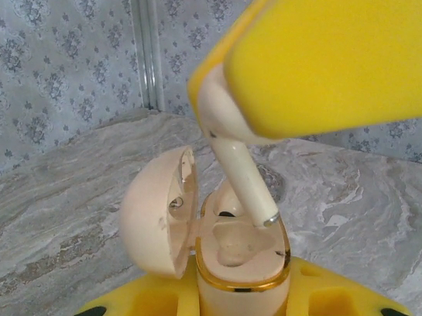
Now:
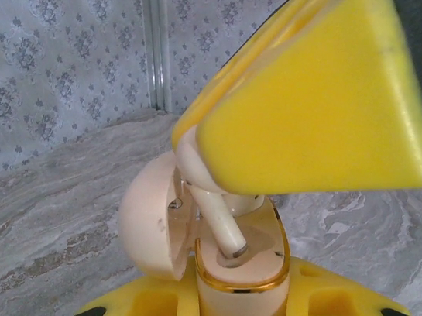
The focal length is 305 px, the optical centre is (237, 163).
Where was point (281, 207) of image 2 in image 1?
[278, 201]
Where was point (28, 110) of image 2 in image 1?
[16, 113]
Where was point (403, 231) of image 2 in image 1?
[402, 221]
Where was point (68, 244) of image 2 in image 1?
[61, 247]
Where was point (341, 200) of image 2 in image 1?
[338, 193]
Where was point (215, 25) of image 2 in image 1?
[205, 21]
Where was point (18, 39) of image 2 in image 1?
[3, 40]
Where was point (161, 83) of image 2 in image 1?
[153, 82]
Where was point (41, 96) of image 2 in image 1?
[29, 98]
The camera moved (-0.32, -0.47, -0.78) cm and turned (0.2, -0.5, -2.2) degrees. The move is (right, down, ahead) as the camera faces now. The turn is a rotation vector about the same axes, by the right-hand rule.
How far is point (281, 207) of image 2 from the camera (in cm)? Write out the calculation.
In image 1: (278, 201)
Lens distortion: small
With the camera's turn undone = (278, 201) rotated by (-0.2, 0.5, 2.2) degrees = (279, 204)
Shift in y = 204 - 207 = -3 px, too small to triangulate
Estimated depth ≈ 44.8 cm
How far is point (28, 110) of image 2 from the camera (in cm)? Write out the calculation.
In image 1: (16, 113)
Lens distortion: small
With the camera's turn undone = (16, 113) rotated by (-0.2, 0.5, 2.2) degrees = (22, 106)
Shift in x = 22 - 28 = -6 px, too small to triangulate
Estimated depth ≈ 51.3 cm
